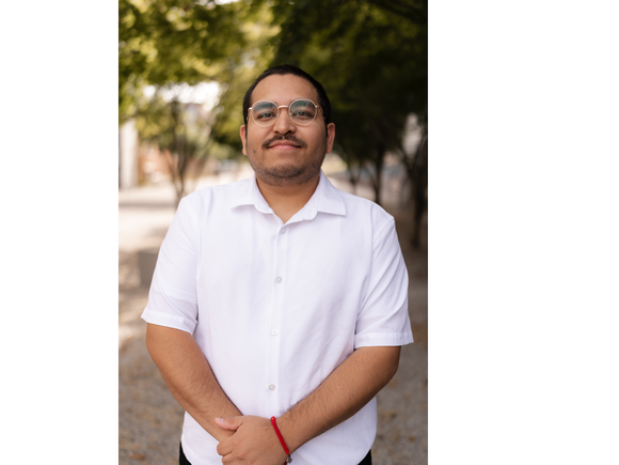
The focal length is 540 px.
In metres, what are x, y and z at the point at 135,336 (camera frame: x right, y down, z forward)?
(-2.42, 1.44, 7.40)

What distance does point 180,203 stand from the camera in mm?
2077

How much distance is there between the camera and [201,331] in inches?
83.3

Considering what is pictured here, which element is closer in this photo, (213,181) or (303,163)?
(303,163)

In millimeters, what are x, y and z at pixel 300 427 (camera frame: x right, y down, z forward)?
(-33, 704, 1969)

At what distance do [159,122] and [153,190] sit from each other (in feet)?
27.2

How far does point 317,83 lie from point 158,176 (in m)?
17.3

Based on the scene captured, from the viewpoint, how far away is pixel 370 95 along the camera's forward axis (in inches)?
407

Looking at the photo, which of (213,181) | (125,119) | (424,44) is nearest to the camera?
(424,44)

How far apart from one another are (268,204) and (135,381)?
15.2ft

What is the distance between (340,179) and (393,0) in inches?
638

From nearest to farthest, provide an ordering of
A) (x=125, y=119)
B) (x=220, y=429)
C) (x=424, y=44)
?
(x=220, y=429) < (x=424, y=44) < (x=125, y=119)

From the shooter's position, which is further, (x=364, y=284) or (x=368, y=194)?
(x=368, y=194)

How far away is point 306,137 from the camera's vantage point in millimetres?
2017

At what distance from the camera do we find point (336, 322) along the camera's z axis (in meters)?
2.06

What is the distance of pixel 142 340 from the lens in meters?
7.24

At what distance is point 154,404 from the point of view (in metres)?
5.55

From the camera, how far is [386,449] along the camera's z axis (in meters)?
4.82

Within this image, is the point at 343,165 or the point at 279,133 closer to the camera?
the point at 279,133

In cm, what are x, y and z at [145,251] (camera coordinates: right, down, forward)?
(-327, 38, 1065)

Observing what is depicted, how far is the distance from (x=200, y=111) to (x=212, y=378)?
8.68m

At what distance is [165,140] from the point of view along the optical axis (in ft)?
33.8

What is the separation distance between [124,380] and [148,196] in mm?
11767
